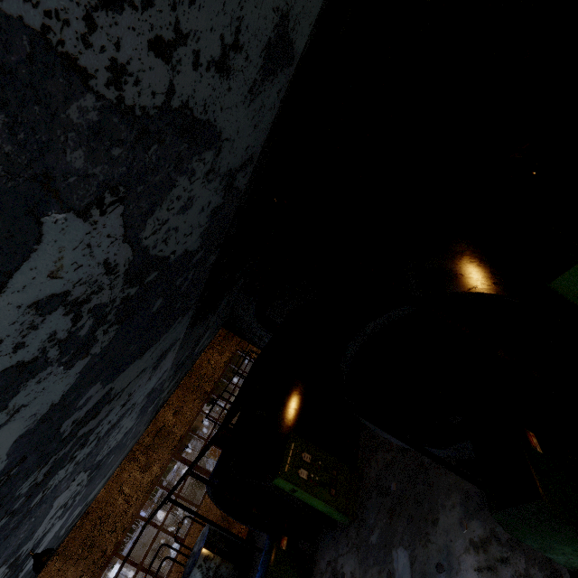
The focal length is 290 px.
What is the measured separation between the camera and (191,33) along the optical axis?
245 cm

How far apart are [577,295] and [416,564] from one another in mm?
5777

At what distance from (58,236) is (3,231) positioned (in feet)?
1.49

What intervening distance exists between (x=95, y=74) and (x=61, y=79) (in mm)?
246

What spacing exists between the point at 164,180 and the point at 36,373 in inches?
102

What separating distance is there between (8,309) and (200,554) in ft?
44.5

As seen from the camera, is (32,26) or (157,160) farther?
(157,160)

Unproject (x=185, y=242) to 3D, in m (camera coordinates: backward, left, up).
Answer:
(-5.08, 1.82, 0.82)

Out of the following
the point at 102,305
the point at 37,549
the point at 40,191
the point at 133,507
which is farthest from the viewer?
the point at 133,507

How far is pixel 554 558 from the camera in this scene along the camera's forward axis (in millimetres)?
3609

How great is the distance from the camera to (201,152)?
3.78 m

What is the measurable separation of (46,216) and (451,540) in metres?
7.67

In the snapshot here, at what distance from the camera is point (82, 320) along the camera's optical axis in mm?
3438

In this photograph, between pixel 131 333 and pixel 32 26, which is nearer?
pixel 32 26

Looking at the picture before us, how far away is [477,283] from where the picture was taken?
3.87 m

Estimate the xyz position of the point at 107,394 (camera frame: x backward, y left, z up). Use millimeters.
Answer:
(-5906, 3701, -2150)

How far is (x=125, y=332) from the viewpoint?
4.88 metres

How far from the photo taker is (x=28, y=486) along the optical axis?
4.81 meters

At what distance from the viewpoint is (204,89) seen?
3070mm

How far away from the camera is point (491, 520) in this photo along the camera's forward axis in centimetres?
486

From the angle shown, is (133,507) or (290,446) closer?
(290,446)

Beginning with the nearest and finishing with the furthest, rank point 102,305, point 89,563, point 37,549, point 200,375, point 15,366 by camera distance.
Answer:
point 15,366
point 102,305
point 37,549
point 89,563
point 200,375

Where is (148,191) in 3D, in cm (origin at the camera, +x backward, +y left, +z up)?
(-319, 155, 107)
